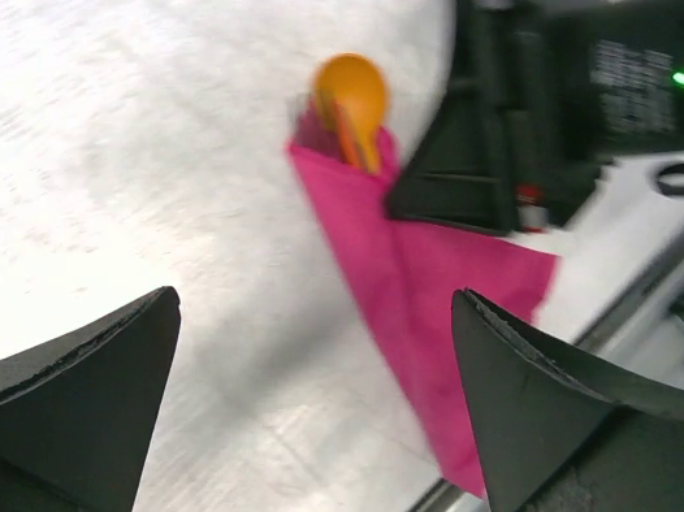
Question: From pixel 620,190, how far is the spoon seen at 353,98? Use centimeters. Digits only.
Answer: 17.7

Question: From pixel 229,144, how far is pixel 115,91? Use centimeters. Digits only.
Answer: 6.4

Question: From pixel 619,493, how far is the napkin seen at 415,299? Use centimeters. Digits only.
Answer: 20.1

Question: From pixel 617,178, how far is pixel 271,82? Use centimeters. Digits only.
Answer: 21.7

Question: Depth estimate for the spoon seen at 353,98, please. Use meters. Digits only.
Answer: 0.272

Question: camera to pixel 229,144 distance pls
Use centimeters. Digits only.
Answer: 26.8

